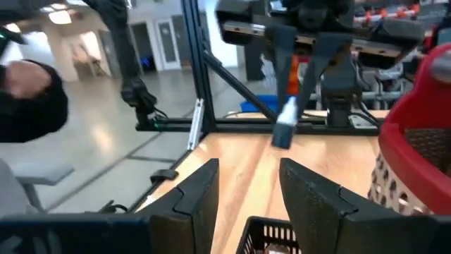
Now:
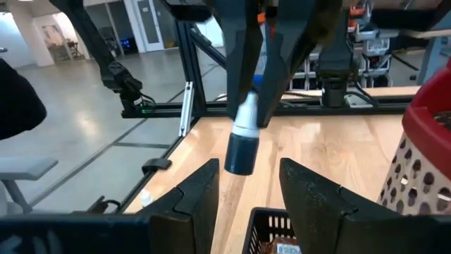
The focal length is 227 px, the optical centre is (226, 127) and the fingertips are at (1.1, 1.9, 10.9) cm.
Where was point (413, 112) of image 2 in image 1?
[385, 128]
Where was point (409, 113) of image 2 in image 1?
[382, 129]
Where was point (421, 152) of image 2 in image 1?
[391, 169]
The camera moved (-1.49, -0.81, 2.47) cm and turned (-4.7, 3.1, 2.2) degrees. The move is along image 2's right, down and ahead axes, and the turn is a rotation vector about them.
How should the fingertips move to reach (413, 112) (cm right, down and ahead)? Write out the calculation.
Match in image 1: (385, 128)
Lens distortion: small
With the camera's turn undone = (385, 128) rotated by (4.7, -3.1, -2.2) degrees = (368, 104)
Shift in x = 368 - 413 = -45 px
Pixels from centre = 368 - 226 = 142 px
Depth = (focal length × move right - pixels from centre × move ahead) / shift = (227 × (-1.49) - 142 × 2.47) / (-45) = (-338.23 - 350.74) / (-45) = -688.97 / (-45) = 15.3 cm
Right of the camera ≈ 12.8 cm
Down from the camera ≈ -1.0 cm
From the fingertips = (right, down, depth) - fingertips = (12.8, -1.0, 15.3) - (1.1, 1.9, 10.9) = (11.7, -2.9, 4.4) cm
Between the fingers? no
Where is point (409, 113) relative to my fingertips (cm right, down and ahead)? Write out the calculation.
Match in image 1: (382, 129)
Lens distortion: small
With the camera's turn undone = (382, 129) rotated by (4.7, -3.1, -2.2) degrees = (365, 105)
Shift in x = 365 - 409 = -44 px
Pixels from centre = 365 - 226 = 139 px
Depth = (focal length × move right - pixels from centre × move ahead) / shift = (227 × (-1.49) - 139 × 2.47) / (-44) = (-338.23 - 343.33) / (-44) = -681.56 / (-44) = 15.5 cm
Right of the camera = (x - centre x) × depth / focal length = (409 - 226) × 15.5 / 227 = 12.5 cm
Down from the camera = (y - centre y) × depth / focal length = (113 - 127) × 15.5 / 227 = -1.0 cm
From the fingertips = (right, down, depth) - fingertips = (12.5, -1.0, 15.5) - (1.1, 1.9, 10.9) = (11.4, -2.9, 4.6) cm
Between the fingers? no
